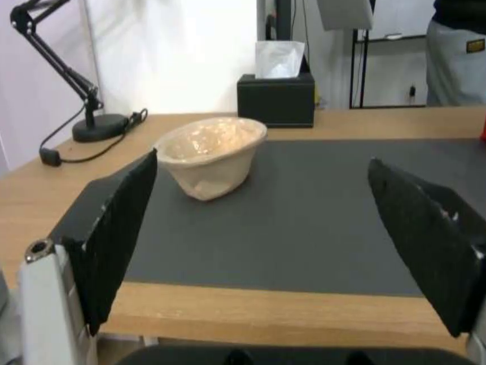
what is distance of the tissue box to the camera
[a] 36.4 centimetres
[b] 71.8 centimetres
b
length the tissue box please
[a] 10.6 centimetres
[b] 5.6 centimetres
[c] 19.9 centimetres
c
